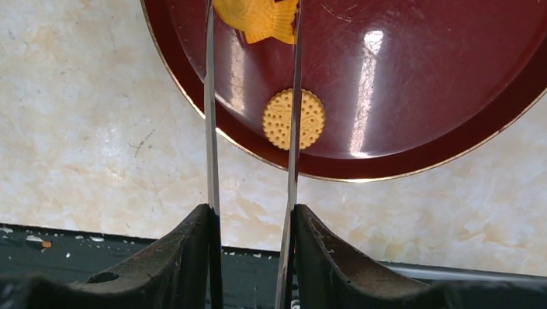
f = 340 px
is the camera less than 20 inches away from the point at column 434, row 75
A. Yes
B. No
A.
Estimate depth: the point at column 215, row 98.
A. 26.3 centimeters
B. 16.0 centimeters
A.
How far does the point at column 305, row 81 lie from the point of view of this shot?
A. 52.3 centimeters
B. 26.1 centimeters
B.
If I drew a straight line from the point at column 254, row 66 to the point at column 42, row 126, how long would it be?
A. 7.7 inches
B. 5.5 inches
A.
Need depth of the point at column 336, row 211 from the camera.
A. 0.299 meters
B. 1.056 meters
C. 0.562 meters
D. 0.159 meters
A.
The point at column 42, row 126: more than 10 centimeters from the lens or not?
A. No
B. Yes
B.
